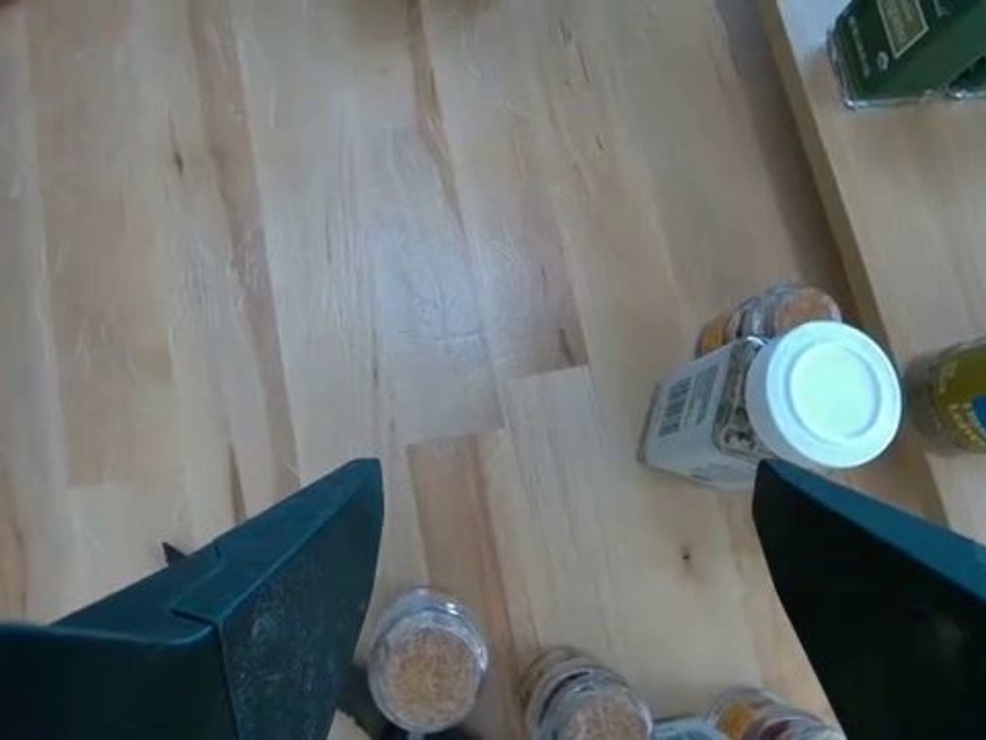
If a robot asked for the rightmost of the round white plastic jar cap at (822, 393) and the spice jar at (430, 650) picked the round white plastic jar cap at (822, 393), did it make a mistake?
no
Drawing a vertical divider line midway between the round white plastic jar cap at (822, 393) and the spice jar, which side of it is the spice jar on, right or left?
left
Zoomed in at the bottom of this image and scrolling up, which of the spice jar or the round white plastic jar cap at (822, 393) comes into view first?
the spice jar
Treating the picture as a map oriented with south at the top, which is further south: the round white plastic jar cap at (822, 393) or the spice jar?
the round white plastic jar cap
